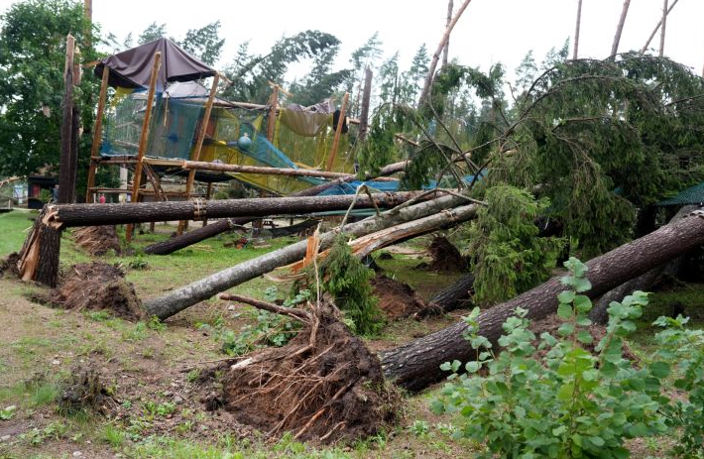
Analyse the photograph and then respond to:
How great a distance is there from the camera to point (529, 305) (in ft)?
19.0

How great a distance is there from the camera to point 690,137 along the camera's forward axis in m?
8.85

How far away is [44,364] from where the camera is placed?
4.78 metres

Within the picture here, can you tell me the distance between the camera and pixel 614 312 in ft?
9.50

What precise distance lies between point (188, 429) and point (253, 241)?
10.9m

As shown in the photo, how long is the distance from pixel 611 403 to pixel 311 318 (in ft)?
8.99

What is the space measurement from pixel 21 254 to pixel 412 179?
18.5 ft

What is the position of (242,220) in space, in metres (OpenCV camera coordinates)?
(-2.52, -0.21, 14.61)

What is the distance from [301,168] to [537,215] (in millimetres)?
9894

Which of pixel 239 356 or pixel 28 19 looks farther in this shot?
pixel 28 19

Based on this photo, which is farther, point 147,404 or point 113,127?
point 113,127

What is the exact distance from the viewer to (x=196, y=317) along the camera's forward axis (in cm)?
738

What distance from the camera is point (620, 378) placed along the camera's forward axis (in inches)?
114

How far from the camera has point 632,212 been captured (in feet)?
26.5

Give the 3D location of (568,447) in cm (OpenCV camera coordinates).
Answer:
(99, 100, 291)

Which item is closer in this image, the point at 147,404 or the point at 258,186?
the point at 147,404

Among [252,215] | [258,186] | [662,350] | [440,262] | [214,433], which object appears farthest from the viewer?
[258,186]

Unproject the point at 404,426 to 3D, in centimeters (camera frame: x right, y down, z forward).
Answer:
(35, 134, 433)

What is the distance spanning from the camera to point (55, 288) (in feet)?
23.9

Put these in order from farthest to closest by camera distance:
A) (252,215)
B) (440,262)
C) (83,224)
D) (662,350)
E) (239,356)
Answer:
(440,262)
(252,215)
(83,224)
(239,356)
(662,350)

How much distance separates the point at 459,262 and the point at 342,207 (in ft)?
9.62

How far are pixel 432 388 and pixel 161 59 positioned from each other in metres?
10.8

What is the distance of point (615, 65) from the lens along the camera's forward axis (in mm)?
9125
